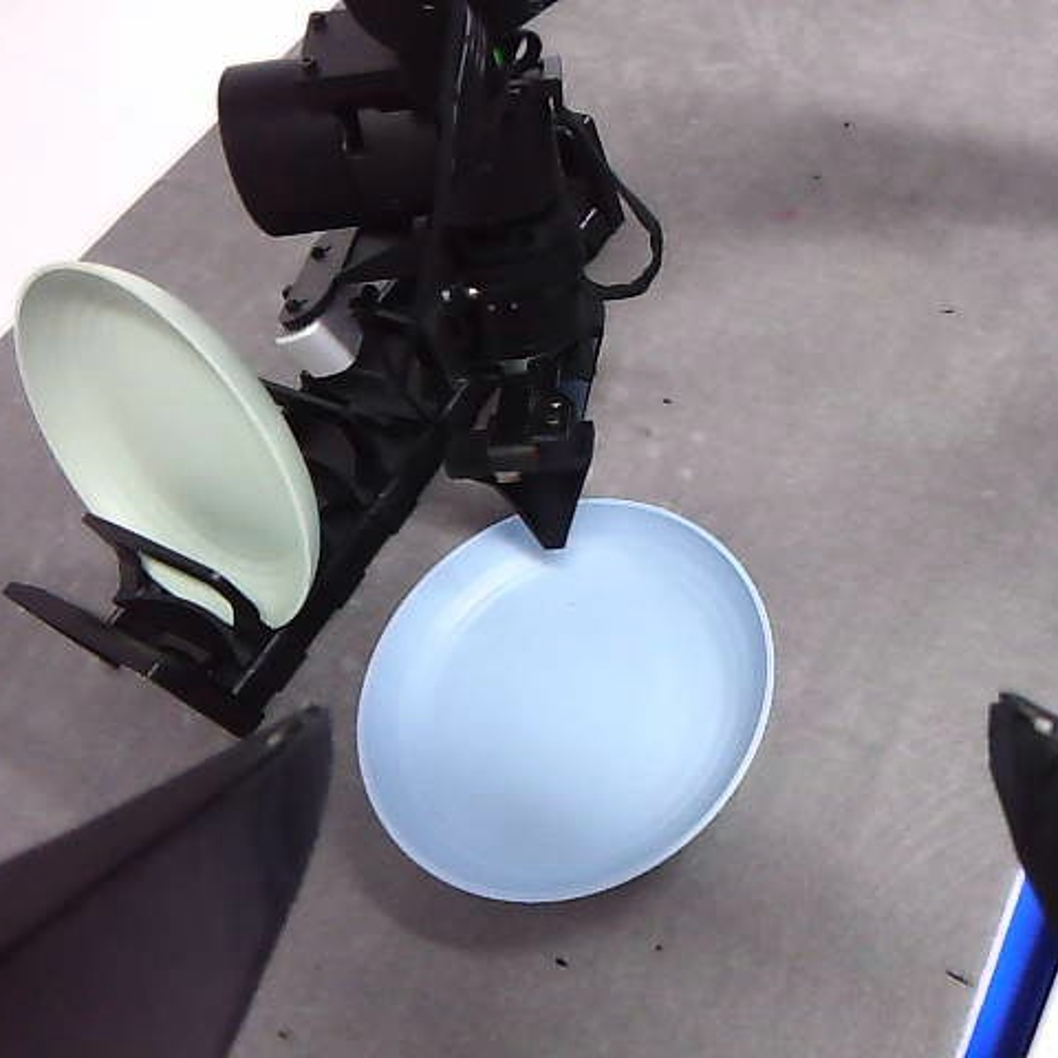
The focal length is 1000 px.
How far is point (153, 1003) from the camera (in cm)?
9.3
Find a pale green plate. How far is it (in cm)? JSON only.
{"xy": [164, 430], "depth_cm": 51.8}
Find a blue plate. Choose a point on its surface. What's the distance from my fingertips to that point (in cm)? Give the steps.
Where the fingertips would meet: pixel (662, 732), depth ≈ 13.3 cm
Blue plate: pixel (569, 706), depth ≈ 48.1 cm
Ahead = object depth - fingertip depth = 48.1 - 13.3 = 34.8 cm
Right of the fingertips ≈ -4.5 cm
Down from the fingertips ≈ 5.8 cm
Total distance = sqrt(ahead^2 + right^2 + down^2) = sqrt(34.8^2 + (-4.5)^2 + 5.8^2) = 35.6 cm
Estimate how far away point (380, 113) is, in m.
0.369
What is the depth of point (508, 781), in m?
0.467
